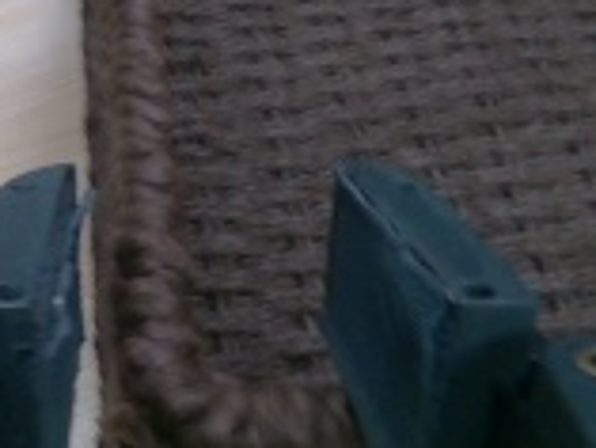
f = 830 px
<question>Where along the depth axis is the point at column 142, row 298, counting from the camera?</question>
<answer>Its depth is about 4.5in.</answer>
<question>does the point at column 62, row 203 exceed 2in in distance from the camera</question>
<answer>yes</answer>
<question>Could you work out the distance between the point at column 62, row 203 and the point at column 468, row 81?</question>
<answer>Around 8.6in.</answer>
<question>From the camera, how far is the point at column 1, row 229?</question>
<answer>Approximately 3.3in.</answer>
